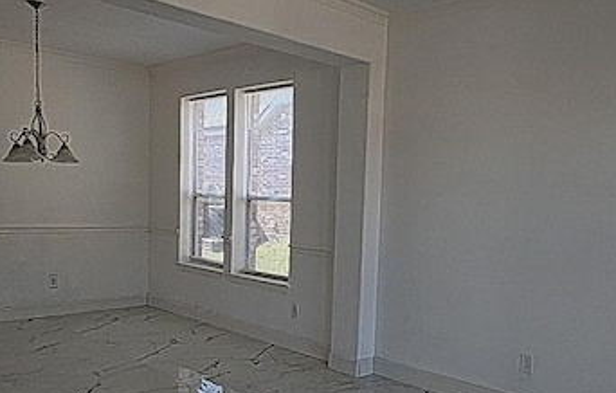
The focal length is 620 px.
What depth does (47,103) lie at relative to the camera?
19.5 ft

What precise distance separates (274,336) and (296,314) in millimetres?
347

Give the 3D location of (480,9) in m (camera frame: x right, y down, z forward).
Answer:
(1.07, -1.16, 4.05)

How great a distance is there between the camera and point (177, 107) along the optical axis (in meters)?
6.41

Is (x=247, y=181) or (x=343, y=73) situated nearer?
(x=343, y=73)

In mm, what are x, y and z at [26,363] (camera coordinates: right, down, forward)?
(-2095, 1238, 4411)

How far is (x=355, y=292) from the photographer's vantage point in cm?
453

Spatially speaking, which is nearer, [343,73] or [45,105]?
[343,73]

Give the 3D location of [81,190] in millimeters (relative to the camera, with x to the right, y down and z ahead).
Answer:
(-2345, -64, 6267)

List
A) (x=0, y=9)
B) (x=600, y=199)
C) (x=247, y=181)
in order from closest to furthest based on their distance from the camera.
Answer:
(x=600, y=199)
(x=0, y=9)
(x=247, y=181)

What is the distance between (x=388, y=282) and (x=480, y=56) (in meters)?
1.65

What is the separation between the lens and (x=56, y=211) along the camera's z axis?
6.07 m

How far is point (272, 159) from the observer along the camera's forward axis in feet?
18.2

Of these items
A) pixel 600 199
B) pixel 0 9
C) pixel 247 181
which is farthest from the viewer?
pixel 247 181

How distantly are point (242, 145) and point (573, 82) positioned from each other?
301 centimetres

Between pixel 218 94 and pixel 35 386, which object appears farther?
pixel 218 94

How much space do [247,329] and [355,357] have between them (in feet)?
4.65

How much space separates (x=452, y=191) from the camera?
4.18 metres

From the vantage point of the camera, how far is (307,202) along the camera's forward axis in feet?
16.7

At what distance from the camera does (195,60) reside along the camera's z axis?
6133 millimetres

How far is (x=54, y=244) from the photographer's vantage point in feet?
19.9

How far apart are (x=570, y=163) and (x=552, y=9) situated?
0.89 meters

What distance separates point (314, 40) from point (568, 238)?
192cm
